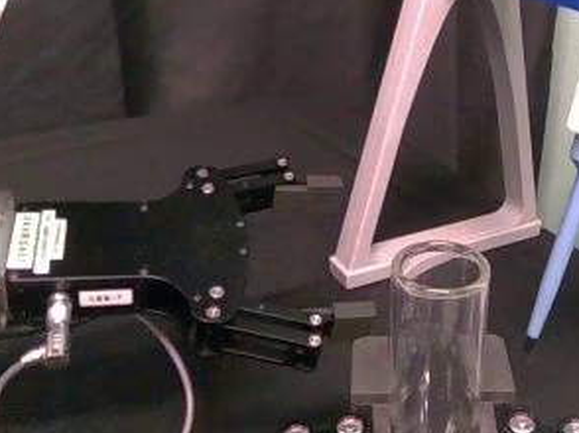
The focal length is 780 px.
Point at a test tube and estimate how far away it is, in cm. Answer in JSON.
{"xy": [438, 304], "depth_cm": 13.9}
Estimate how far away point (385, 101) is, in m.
0.48
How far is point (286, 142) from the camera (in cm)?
71.0
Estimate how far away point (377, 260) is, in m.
0.52
